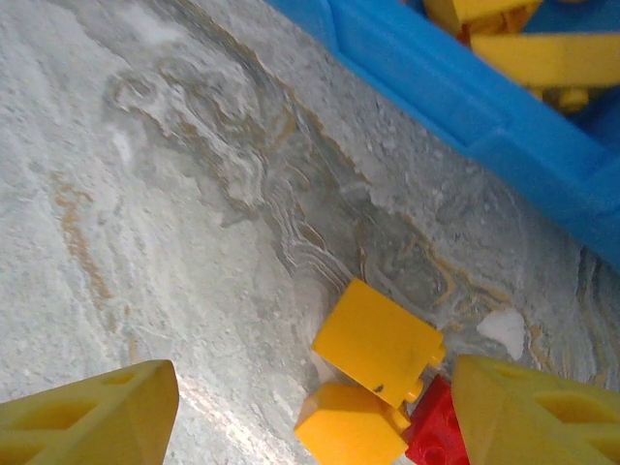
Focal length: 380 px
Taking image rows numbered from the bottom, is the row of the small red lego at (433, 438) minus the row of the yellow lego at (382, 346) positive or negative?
negative

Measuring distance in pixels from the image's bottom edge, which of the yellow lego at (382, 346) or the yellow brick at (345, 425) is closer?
the yellow brick

